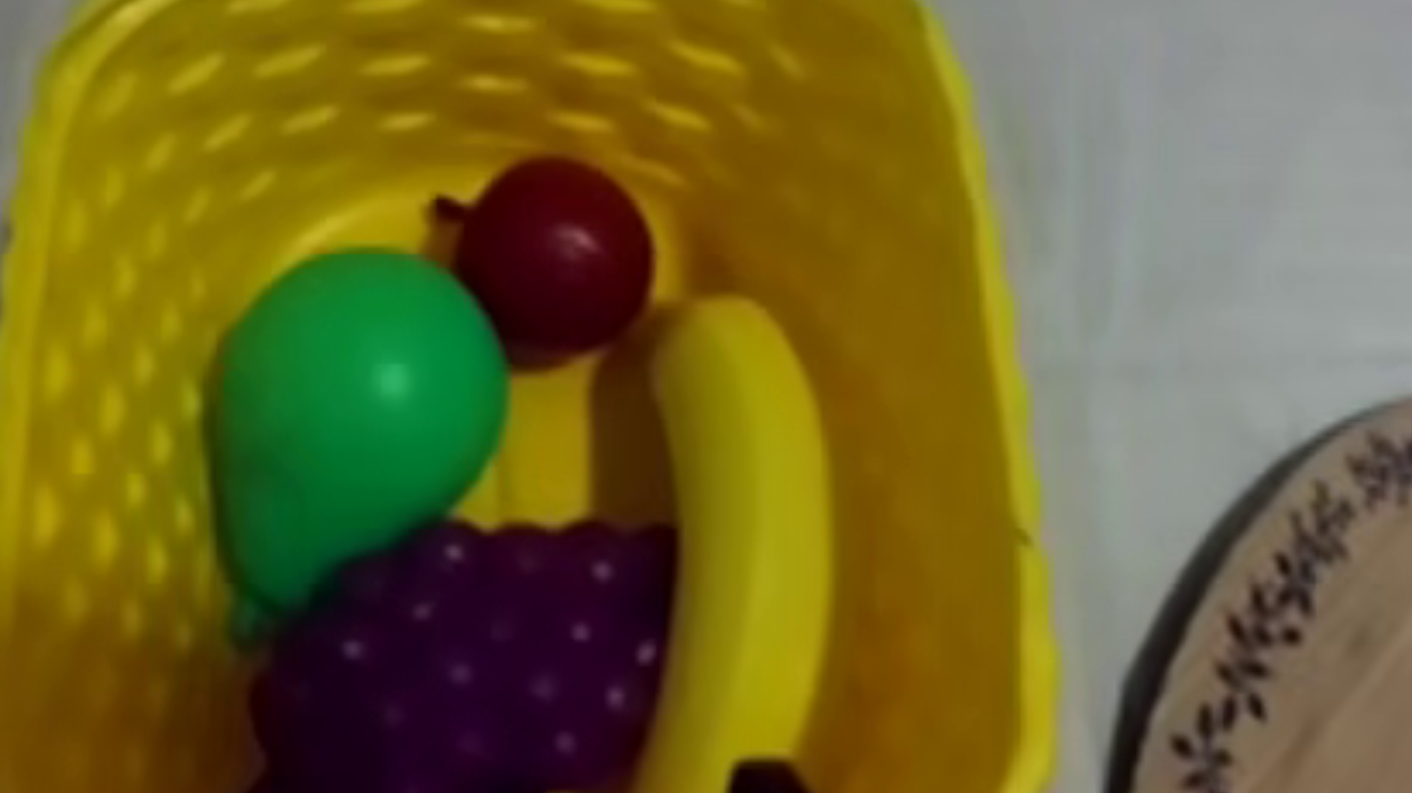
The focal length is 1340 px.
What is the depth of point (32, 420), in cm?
24.1
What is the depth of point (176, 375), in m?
0.304
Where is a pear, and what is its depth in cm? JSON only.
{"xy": [348, 427], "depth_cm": 29.1}
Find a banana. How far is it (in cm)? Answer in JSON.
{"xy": [733, 588], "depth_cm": 27.7}
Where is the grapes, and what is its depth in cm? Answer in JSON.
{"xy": [479, 674], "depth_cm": 26.3}
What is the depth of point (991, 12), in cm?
40.9
